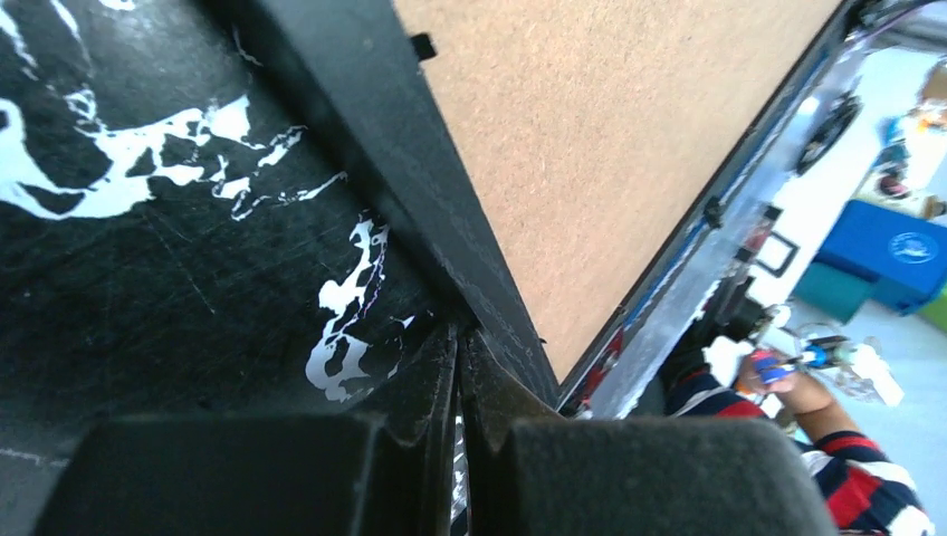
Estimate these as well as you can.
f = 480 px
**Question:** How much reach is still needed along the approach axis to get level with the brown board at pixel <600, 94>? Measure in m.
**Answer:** 0.057m

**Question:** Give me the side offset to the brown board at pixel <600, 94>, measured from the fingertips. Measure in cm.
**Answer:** 4.5cm right

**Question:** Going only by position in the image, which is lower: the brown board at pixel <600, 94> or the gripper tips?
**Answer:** the gripper tips

